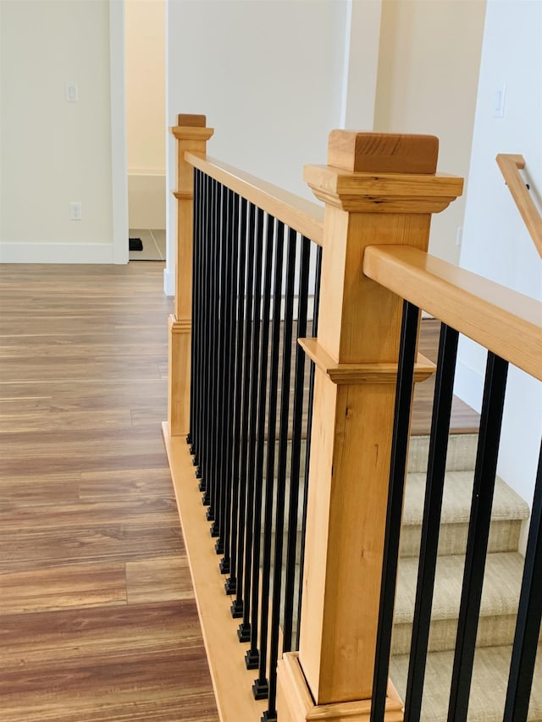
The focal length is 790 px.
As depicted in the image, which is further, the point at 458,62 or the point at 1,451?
the point at 458,62

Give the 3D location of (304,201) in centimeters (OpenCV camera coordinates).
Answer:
(5, -26, 129)

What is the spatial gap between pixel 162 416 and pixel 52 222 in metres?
3.13

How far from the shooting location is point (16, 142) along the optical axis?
5.54 metres

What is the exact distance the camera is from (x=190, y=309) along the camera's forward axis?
271cm

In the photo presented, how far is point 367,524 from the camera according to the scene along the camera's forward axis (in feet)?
3.28

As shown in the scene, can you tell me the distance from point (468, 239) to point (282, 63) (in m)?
2.02

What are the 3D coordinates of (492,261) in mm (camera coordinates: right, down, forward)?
(840, -376, 2992)

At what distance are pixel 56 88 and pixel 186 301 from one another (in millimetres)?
3485

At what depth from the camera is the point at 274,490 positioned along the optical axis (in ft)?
9.53

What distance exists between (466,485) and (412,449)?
0.85 feet

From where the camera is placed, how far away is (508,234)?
2.87 metres

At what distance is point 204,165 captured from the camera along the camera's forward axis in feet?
6.81

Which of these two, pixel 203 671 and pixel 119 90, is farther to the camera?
pixel 119 90

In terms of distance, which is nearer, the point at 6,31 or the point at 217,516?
the point at 217,516

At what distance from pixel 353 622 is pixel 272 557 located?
5.98ft

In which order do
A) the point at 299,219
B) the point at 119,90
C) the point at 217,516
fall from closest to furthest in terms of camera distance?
1. the point at 299,219
2. the point at 217,516
3. the point at 119,90

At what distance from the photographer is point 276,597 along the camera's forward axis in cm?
146

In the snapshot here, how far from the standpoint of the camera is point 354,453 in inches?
38.2

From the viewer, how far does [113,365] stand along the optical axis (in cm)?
371

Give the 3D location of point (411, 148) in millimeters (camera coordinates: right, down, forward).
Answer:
(146, -222, 825)

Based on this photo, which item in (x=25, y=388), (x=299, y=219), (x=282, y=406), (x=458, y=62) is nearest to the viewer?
(x=299, y=219)

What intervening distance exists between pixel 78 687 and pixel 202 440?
3.02 ft
